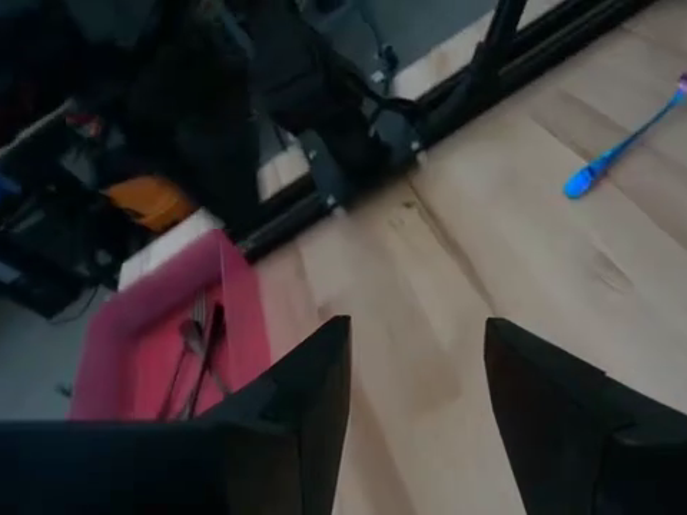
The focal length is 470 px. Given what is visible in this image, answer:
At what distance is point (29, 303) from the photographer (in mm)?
2677

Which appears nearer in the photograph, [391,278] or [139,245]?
[391,278]

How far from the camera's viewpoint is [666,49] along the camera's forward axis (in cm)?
40.2

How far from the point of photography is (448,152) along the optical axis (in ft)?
1.565

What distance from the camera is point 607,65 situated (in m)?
0.430

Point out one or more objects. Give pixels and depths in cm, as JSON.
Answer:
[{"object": "red tray", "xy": [143, 358], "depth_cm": 54.6}]

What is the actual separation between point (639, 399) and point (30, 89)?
0.806 ft

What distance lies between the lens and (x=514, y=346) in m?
0.086

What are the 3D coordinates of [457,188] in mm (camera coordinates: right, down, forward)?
(111, -67, 441)

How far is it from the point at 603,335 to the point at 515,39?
353 millimetres

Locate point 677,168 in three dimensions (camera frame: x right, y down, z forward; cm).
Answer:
(25.4, -6.8, 32.8)

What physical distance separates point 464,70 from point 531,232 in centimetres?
24.5

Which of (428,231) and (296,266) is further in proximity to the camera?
(296,266)

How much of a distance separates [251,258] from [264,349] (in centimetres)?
13.3

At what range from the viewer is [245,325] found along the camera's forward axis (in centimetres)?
44.0

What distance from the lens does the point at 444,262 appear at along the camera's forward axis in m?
0.397

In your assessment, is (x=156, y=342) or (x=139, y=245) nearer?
(x=156, y=342)

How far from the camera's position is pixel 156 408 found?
48.6 cm
